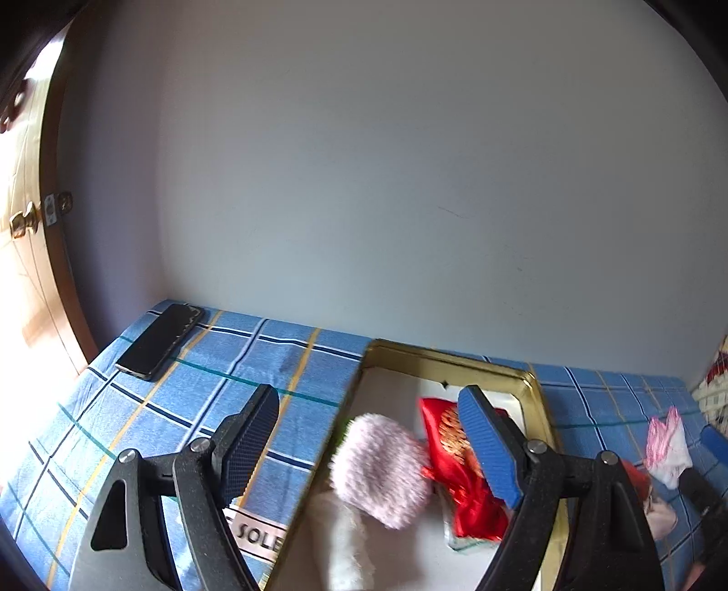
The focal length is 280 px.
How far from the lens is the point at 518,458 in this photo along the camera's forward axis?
0.208 feet

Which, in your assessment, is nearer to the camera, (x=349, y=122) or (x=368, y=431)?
(x=368, y=431)

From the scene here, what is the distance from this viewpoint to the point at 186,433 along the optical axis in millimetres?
210

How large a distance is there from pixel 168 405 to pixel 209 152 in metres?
0.31

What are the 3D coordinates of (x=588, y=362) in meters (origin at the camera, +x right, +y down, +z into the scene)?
(0.372, 0.082, 0.357)

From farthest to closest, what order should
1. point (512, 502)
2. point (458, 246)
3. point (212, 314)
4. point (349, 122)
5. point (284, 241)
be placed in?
point (212, 314) → point (284, 241) → point (458, 246) → point (349, 122) → point (512, 502)

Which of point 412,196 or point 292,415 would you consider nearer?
point 292,415

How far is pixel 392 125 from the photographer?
0.819 ft

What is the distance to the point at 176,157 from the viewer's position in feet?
0.92

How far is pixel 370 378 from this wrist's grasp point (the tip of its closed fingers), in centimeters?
18.0

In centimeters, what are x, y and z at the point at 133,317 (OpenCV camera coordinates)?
(-49.7, 0.9, 44.1)

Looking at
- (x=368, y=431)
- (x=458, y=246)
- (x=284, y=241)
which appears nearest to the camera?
(x=368, y=431)

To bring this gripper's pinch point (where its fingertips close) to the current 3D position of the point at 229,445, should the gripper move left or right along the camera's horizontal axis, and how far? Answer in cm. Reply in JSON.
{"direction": "left", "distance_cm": 4.1}

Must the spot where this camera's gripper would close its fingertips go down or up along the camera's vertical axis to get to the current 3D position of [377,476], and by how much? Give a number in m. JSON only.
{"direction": "down", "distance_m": 0.068}

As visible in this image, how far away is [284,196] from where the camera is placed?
0.996 ft

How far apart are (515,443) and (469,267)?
27.7 cm

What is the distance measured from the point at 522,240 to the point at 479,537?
1.004 ft

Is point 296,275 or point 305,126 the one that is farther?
point 296,275

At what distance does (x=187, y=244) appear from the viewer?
34.8cm

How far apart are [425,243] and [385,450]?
0.23 metres

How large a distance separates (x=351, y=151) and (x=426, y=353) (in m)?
0.24

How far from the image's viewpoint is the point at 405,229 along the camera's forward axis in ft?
1.01

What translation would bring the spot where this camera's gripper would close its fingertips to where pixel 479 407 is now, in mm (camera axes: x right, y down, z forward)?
(41, 0, -38)

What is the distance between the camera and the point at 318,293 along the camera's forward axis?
361 millimetres

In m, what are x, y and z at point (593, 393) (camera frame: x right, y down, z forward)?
(0.346, 0.123, 0.311)

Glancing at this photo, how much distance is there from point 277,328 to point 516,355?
34.6cm

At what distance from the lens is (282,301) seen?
37.4 cm
